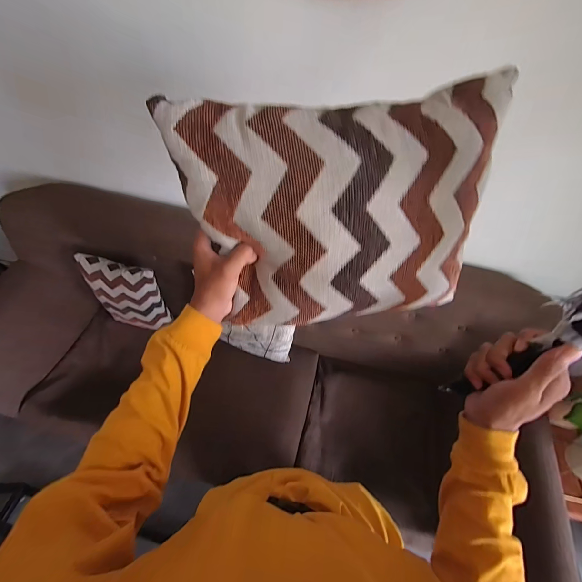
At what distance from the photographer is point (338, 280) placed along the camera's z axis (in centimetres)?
32.7

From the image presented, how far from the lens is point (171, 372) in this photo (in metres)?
0.344

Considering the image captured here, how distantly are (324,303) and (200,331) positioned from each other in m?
0.150

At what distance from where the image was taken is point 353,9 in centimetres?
62.9

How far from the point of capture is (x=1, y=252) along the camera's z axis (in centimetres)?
145.3

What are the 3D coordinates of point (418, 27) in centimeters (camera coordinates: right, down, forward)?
(27.2, -56.1, 62.6)

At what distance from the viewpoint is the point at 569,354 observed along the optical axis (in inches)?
10.65

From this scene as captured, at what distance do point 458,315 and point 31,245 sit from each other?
148.9 cm

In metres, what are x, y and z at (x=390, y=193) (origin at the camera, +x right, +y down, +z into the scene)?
(0.095, -0.092, 0.279)

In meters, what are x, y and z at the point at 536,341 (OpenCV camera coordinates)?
(0.242, 0.050, 0.290)

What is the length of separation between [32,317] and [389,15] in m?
1.451

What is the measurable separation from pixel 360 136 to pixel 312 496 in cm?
48.1

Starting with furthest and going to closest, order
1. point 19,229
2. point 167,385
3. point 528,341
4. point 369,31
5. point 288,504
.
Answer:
point 19,229
point 369,31
point 288,504
point 167,385
point 528,341

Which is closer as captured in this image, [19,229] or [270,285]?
[270,285]

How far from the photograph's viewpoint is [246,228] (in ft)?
0.995

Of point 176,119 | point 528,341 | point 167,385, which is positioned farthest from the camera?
point 167,385

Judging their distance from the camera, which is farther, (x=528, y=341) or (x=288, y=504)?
(x=288, y=504)

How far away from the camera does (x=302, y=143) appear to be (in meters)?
0.266

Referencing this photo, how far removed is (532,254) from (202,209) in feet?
3.333

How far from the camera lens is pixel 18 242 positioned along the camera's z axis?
102.8cm

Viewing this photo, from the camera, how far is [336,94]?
2.426ft

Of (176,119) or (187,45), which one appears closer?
(176,119)

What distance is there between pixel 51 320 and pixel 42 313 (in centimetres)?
4.0
